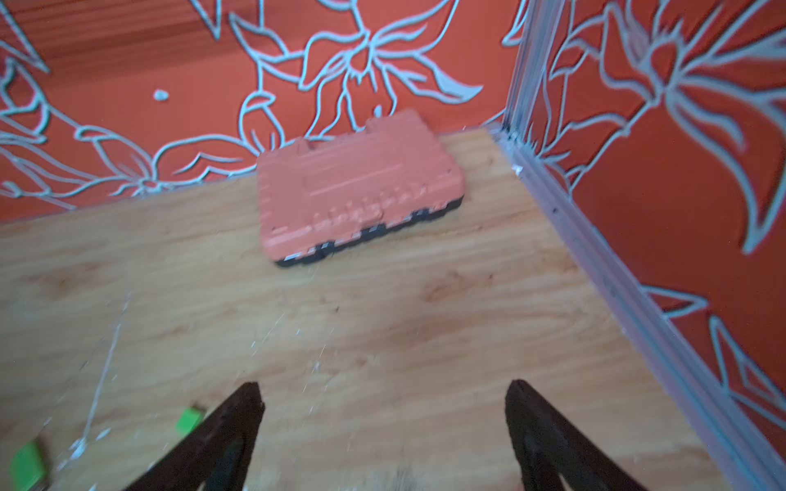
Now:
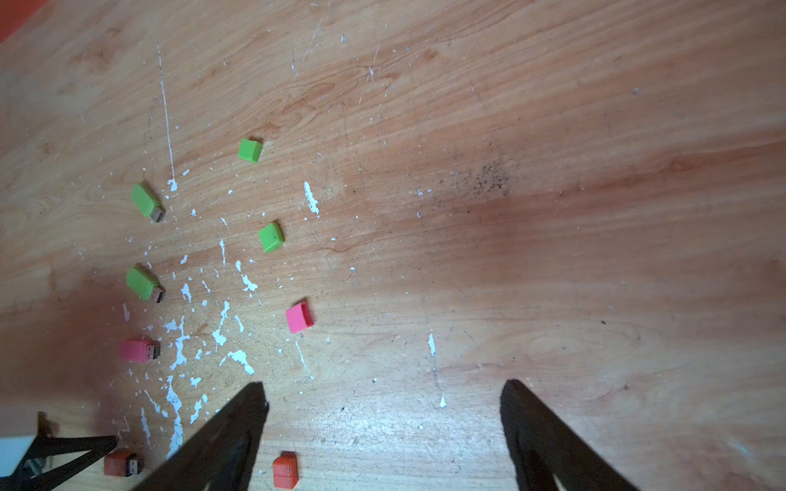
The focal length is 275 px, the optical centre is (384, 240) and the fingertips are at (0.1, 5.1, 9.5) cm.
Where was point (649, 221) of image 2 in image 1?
out of view
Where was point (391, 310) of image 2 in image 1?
out of view
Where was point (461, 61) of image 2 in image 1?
[382, 372]
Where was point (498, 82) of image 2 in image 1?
[407, 394]
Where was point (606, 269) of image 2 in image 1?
out of view
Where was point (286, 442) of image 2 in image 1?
out of view
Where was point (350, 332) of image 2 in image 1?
out of view
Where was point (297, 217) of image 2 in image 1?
out of view
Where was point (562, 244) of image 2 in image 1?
out of view
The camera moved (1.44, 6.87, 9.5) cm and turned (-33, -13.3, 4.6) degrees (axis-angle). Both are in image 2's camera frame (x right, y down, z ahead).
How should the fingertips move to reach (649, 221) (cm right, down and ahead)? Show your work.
In image 1: out of view, so can't triangulate
Depth ≈ 14.6 cm
Right of the camera = (x − centre x) × depth ÷ focal length = (649 − 384) × 14.6 ÷ 275 = 14.1 cm
Down from the camera = (y − centre y) × depth ÷ focal length = (221 − 240) × 14.6 ÷ 275 = -1.0 cm
Offset = (right, down, depth) − fingertips = (14.1, -1.0, 14.6) − (0.1, 5.1, 9.5) = (14.0, -6.1, 5.1) cm
Between the fingers? no
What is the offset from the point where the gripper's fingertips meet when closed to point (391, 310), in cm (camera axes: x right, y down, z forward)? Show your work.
In image 1: out of view, so can't triangulate
Depth ≈ 19.3 cm
Right of the camera ≈ 0.4 cm
Down from the camera ≈ 4.6 cm
Offset = (right, down, depth) − fingertips = (0.4, 4.6, 19.3) − (0.1, 5.1, 9.5) = (0.3, -0.5, 9.8) cm
Between the fingers? no
